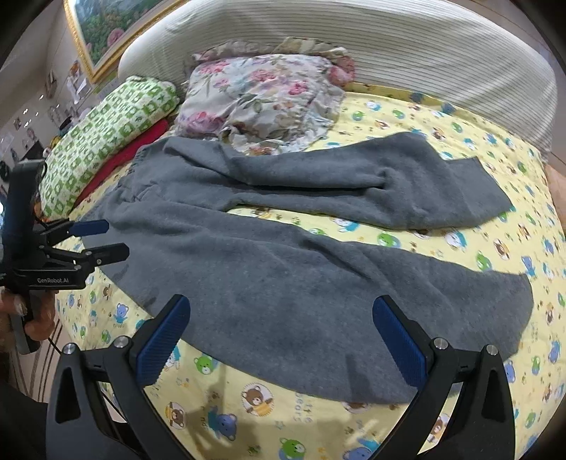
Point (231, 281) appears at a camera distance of 223 millimetres.
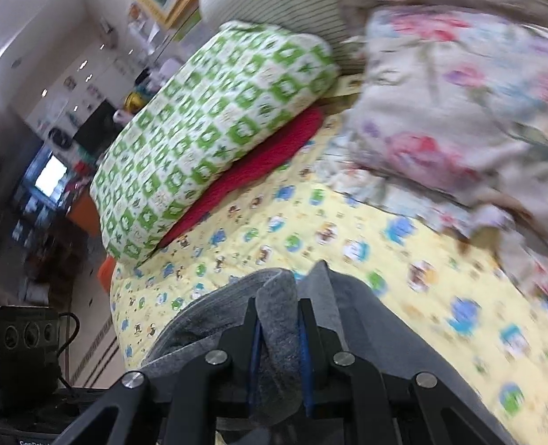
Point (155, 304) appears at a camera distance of 478 millimetres.
